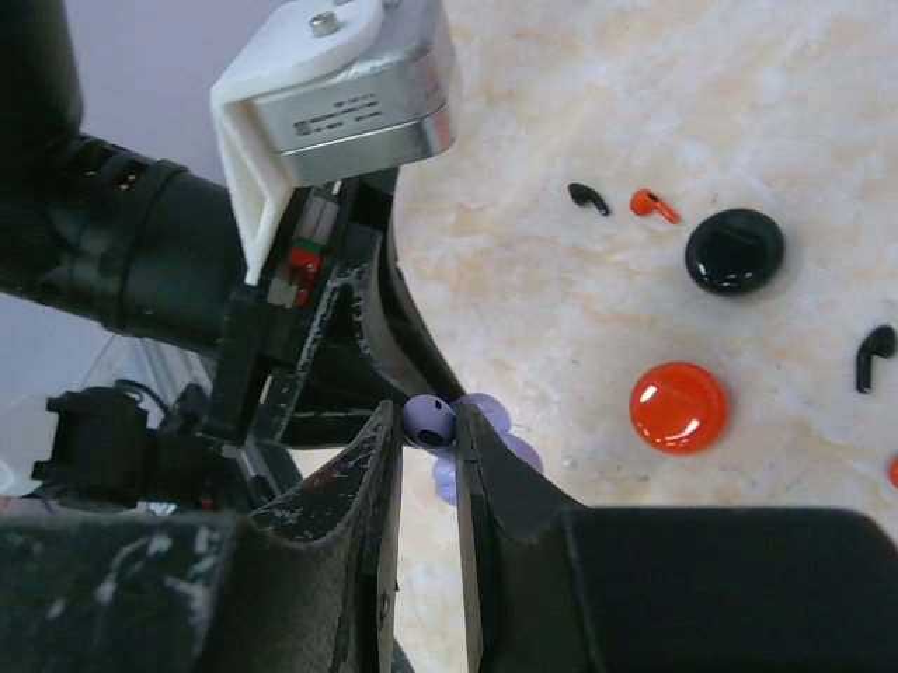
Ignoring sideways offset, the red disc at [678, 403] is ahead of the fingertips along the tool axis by 0.075m.
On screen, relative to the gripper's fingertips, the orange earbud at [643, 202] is higher.
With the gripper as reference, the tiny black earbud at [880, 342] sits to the right.
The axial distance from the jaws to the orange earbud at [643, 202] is 0.200m.
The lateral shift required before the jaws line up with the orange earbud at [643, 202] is 0.123m right.
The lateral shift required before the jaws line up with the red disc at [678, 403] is 0.122m right.
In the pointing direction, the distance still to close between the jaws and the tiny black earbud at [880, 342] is 0.078m.
